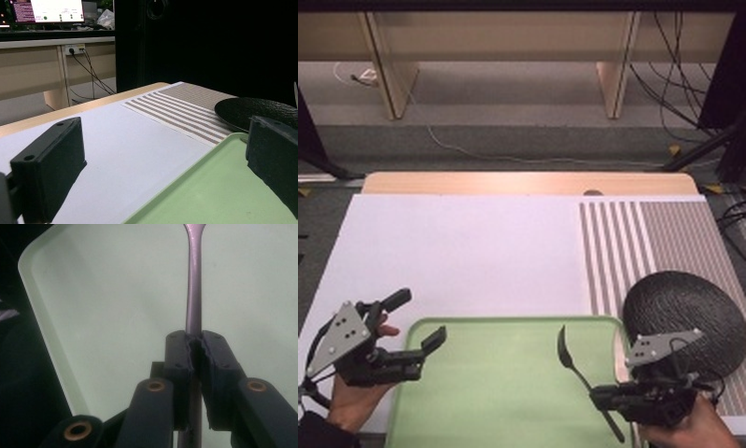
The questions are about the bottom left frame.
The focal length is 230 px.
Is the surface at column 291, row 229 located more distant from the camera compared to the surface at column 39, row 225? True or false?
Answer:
false
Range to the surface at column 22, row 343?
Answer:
11.6in
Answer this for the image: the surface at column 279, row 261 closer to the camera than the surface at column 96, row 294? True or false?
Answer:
true
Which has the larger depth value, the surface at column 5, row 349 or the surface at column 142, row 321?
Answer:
the surface at column 5, row 349
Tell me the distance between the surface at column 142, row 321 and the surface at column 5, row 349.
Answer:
7.6in
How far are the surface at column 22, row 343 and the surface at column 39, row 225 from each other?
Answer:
7.8in
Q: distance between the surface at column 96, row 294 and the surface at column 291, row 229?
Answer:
7.9in
